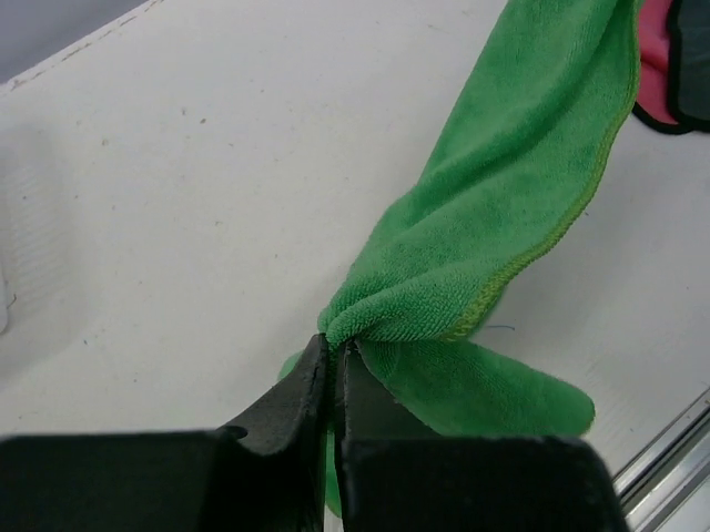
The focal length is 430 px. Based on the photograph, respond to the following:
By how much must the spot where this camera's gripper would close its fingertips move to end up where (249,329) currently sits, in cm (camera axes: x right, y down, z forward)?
(-9.1, 2.8, 22.9)

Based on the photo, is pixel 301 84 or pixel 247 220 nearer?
pixel 247 220

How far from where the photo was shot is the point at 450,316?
0.14 meters

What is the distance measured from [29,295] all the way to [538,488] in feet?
1.63

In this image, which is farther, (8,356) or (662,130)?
(662,130)

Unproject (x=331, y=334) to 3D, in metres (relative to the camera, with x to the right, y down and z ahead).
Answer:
(-0.010, 0.020, 0.137)

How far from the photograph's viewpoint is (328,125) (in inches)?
17.51

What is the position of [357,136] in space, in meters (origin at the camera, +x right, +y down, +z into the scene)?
(-0.004, -0.134, 0.437)

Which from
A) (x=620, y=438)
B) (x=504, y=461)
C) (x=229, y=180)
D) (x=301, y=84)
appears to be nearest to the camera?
(x=504, y=461)

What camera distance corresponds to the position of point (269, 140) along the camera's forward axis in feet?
1.46

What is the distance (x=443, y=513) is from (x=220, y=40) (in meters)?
0.57

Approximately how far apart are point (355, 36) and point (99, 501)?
53.4cm

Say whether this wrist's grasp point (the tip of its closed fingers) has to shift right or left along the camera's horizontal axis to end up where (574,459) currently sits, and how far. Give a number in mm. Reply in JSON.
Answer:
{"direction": "right", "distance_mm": 24}

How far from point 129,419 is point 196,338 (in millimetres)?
85

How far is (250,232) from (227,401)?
0.15m

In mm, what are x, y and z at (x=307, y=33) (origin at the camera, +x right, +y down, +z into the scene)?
(-62, -270, 490)

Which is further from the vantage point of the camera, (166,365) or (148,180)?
(148,180)

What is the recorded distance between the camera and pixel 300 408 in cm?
8.5

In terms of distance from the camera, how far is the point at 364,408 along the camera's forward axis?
8.4 centimetres

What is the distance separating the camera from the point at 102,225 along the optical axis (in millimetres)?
425

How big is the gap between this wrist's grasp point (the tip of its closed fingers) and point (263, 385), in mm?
236

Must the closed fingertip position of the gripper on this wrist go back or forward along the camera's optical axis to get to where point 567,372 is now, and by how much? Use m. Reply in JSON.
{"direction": "forward", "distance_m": 0.198}

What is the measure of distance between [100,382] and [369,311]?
13.26 inches

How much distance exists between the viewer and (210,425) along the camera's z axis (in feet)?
1.16

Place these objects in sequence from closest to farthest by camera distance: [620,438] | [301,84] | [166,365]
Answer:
[620,438], [166,365], [301,84]

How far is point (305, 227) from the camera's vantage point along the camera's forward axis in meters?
0.41

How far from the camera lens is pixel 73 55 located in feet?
1.66
